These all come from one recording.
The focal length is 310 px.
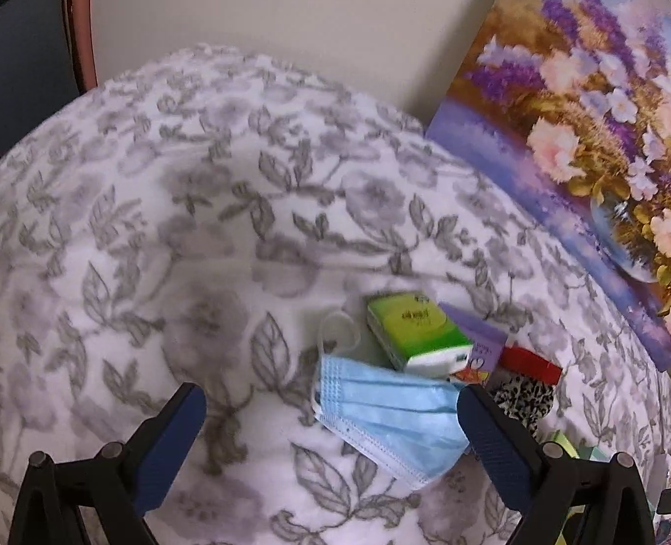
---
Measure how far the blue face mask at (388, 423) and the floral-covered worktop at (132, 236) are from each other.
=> 0.232 meters
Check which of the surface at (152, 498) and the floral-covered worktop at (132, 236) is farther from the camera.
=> the floral-covered worktop at (132, 236)
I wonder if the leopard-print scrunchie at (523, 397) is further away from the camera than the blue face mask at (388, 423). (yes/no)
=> yes
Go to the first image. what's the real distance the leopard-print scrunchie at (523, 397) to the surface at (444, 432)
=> 0.096 meters
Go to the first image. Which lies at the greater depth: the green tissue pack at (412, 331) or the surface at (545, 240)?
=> the surface at (545, 240)
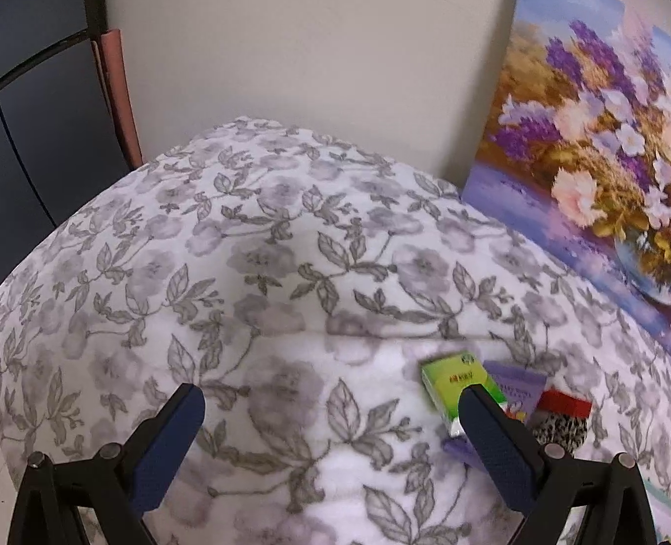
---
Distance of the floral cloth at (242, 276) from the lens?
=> 0.298 meters
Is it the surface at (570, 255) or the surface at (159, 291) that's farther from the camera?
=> the surface at (570, 255)
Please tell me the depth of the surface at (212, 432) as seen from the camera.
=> 0.198 meters
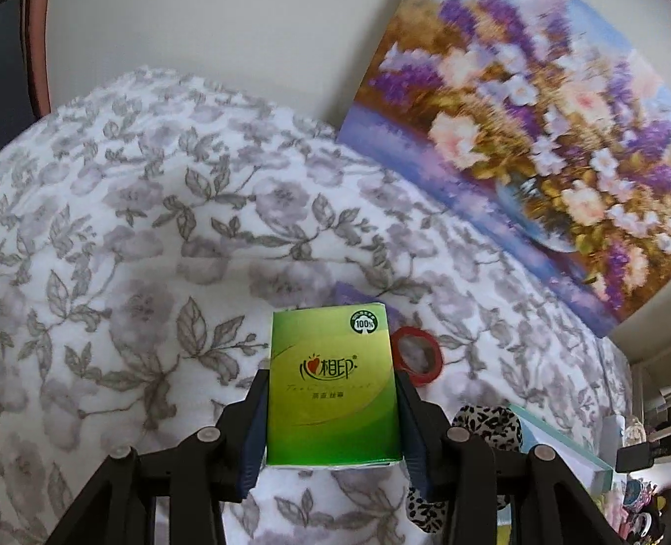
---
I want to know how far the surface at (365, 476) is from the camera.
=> 0.197 meters
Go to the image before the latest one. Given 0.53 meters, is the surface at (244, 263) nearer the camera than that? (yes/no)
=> yes
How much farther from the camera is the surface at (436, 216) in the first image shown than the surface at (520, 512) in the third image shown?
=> 0.236 meters
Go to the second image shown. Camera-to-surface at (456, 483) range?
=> 0.178 meters
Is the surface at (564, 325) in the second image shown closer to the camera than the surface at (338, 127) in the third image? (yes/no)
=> yes
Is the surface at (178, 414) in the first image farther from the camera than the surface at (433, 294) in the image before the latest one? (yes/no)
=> no
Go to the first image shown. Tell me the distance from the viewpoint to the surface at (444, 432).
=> 0.137 meters
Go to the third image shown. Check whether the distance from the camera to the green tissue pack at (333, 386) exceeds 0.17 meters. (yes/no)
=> no
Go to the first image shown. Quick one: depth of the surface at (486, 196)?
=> 0.327 meters
